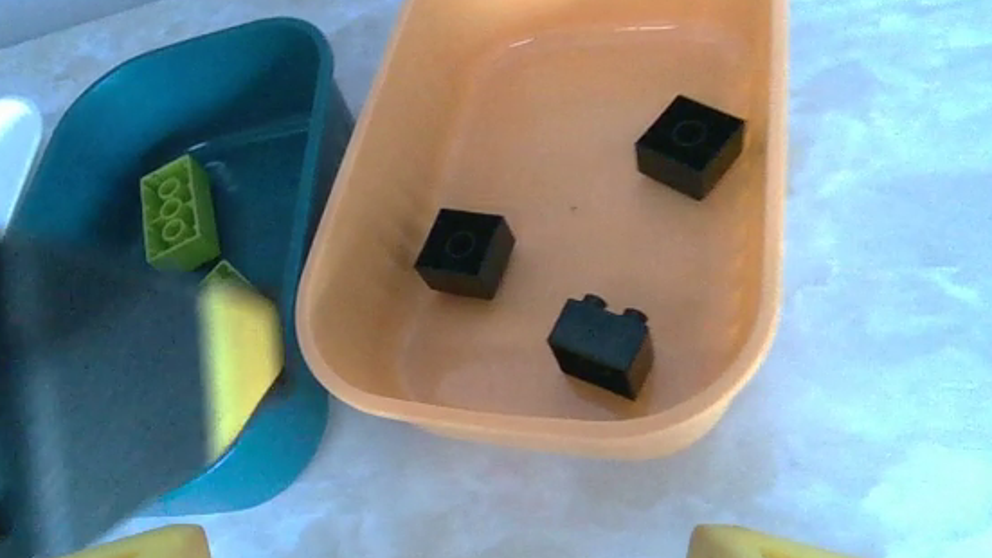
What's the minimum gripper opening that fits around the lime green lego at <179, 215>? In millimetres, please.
38mm

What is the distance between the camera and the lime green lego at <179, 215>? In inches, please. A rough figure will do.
15in

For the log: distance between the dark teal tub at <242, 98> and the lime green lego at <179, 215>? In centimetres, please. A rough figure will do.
8cm

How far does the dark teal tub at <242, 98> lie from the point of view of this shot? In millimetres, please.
394mm

